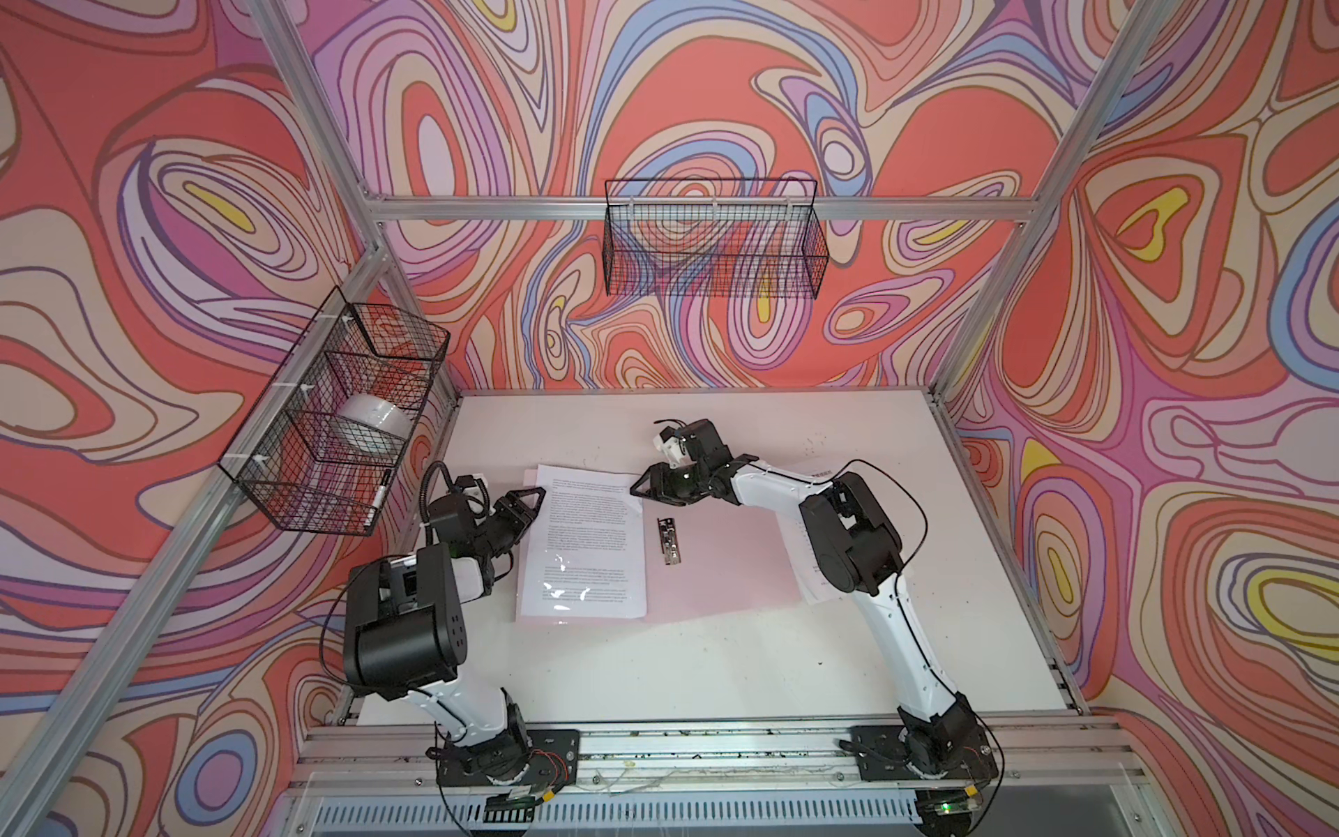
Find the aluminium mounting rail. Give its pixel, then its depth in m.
(333, 758), 0.755 m
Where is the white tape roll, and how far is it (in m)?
(374, 423), 0.744 m
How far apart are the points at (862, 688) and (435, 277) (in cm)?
109.5
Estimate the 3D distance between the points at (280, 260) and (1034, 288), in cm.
128.7
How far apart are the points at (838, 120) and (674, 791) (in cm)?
107.4
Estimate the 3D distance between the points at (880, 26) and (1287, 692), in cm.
98.4
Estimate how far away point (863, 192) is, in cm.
94.1
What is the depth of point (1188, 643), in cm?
66.5
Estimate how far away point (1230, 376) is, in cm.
61.9
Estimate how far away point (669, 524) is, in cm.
99.7
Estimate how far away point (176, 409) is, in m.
0.576
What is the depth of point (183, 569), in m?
0.553
